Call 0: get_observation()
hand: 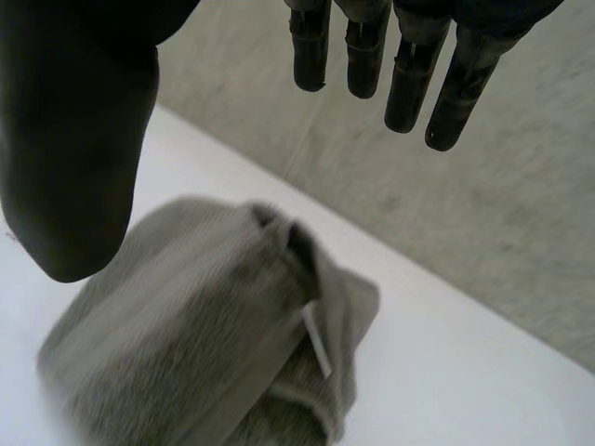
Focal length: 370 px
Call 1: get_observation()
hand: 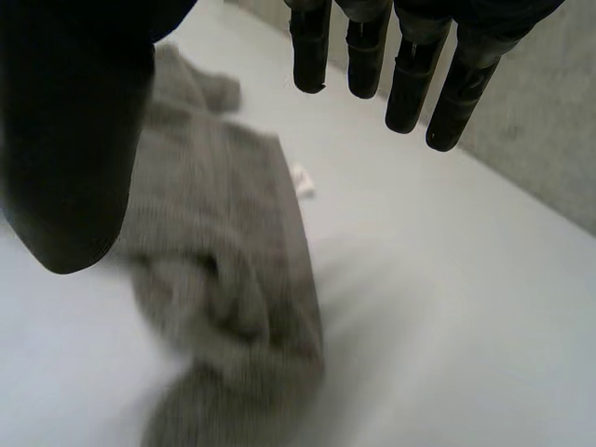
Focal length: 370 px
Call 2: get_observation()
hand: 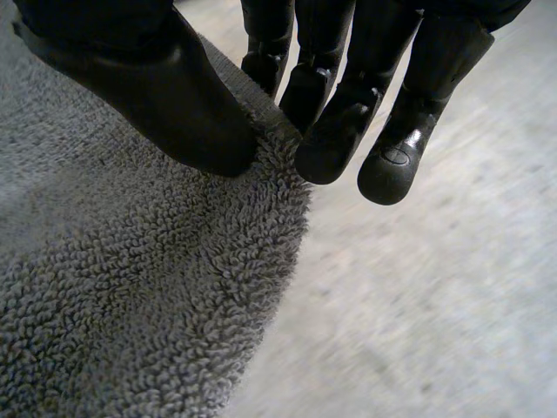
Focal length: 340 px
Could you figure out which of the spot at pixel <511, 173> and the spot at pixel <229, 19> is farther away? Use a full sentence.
Depth comparison of the spot at pixel <511, 173> and the spot at pixel <229, 19>: the farther is the spot at pixel <229, 19>.

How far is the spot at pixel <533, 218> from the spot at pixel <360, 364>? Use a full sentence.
The distance of the spot at pixel <533, 218> from the spot at pixel <360, 364> is about 42 cm.

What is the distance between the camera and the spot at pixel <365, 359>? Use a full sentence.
From the viewpoint of this photo, the spot at pixel <365, 359> is 48 cm away.

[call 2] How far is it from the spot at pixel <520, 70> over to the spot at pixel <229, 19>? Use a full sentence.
A straight line from the spot at pixel <520, 70> to the spot at pixel <229, 19> would be 69 cm long.

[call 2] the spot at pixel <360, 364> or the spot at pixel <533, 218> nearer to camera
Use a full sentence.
Of the spot at pixel <360, 364> and the spot at pixel <533, 218>, the lower depth value goes to the spot at pixel <360, 364>.

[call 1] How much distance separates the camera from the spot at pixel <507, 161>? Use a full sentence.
From the lens, the spot at pixel <507, 161> is about 64 cm away.

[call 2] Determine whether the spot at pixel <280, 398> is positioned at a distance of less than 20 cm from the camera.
No

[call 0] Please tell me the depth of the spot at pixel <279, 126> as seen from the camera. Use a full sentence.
The range from the camera to the spot at pixel <279, 126> is 72 cm.

